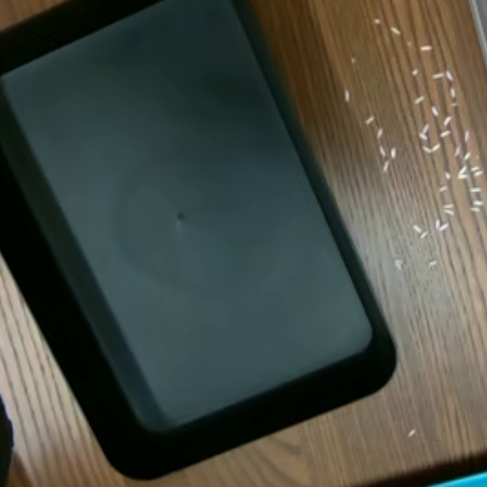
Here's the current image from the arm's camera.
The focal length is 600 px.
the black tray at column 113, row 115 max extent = 28.6 cm
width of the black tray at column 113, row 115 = 19.1 cm
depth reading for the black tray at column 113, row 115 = 36.4 cm
